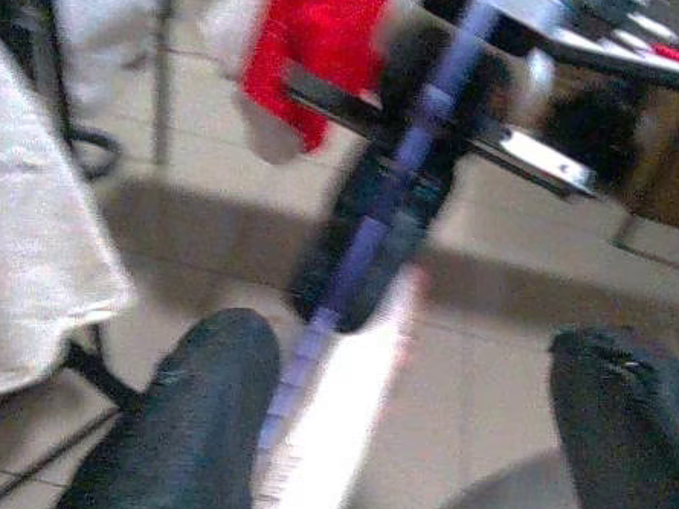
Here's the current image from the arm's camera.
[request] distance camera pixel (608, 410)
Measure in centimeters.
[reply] Roughly 7.7 cm
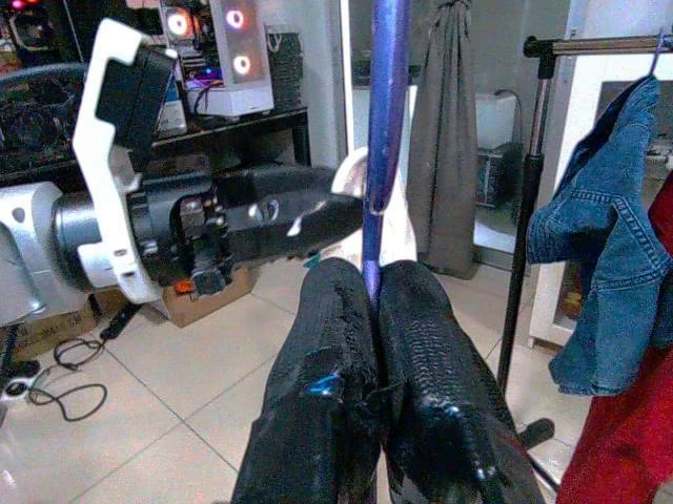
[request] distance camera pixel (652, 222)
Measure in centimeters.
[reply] Roughly 49.1 cm
